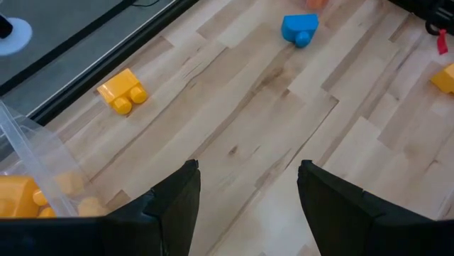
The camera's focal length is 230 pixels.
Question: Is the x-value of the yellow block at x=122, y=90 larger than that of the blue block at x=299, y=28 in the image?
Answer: No

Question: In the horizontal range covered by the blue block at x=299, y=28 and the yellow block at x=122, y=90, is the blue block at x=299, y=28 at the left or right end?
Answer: Right

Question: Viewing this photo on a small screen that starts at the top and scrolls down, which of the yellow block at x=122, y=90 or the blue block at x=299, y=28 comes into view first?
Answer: The blue block

